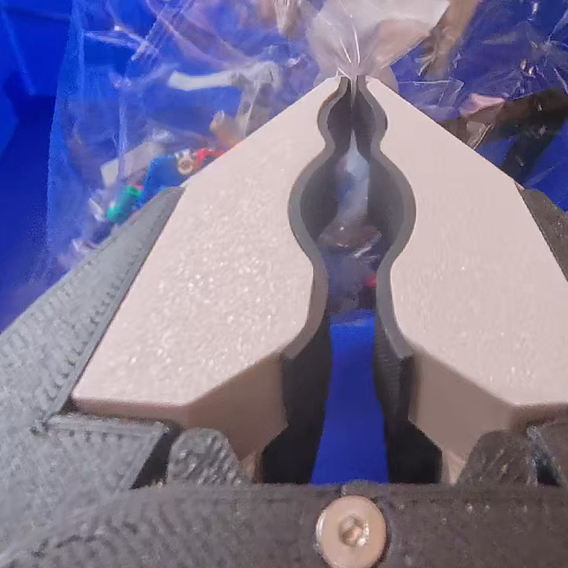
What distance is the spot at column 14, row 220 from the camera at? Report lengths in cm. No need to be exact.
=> 27 centimetres
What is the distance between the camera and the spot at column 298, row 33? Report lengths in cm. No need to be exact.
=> 13 centimetres
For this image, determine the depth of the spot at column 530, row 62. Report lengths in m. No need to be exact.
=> 0.15 metres
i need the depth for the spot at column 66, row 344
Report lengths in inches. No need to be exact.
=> 3 inches
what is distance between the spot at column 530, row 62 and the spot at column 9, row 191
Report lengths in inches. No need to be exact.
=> 9 inches
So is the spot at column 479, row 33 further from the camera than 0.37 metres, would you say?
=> no
